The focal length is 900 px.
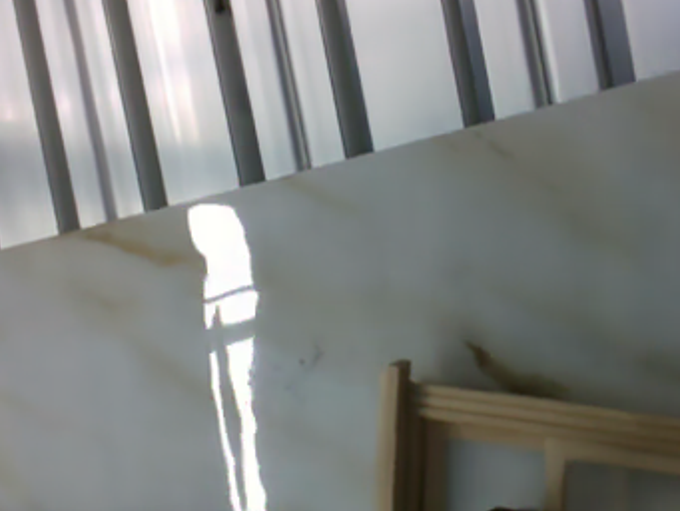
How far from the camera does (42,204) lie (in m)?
0.339

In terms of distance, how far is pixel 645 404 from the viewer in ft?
0.795

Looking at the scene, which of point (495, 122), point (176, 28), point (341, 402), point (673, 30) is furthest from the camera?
point (176, 28)

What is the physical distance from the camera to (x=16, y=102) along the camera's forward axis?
34.1 centimetres

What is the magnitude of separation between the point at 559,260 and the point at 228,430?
0.419 ft

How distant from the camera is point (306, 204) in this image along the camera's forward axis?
287 millimetres

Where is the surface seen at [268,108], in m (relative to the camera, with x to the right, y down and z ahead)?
(-0.023, -0.047, 0.293)

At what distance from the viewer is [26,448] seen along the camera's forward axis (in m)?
0.349

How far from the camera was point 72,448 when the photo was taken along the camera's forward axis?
338 mm

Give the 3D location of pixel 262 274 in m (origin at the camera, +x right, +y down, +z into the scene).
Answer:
(-0.025, 0.006, 0.296)

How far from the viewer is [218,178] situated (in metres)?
0.304

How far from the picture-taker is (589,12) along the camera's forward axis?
24.5 centimetres

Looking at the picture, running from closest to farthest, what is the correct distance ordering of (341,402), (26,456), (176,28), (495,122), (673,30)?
(673,30) → (495,122) → (341,402) → (176,28) → (26,456)

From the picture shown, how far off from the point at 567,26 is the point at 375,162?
0.068 metres

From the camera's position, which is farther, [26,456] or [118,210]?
[26,456]

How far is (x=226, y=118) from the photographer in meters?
0.301

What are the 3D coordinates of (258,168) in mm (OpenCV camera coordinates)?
(-27, -28, 297)

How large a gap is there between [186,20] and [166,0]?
1.1 centimetres

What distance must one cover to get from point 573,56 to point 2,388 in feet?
0.799

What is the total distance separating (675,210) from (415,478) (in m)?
0.105

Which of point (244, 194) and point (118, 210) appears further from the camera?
point (118, 210)

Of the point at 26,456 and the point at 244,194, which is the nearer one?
the point at 244,194

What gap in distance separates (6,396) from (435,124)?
0.654 feet
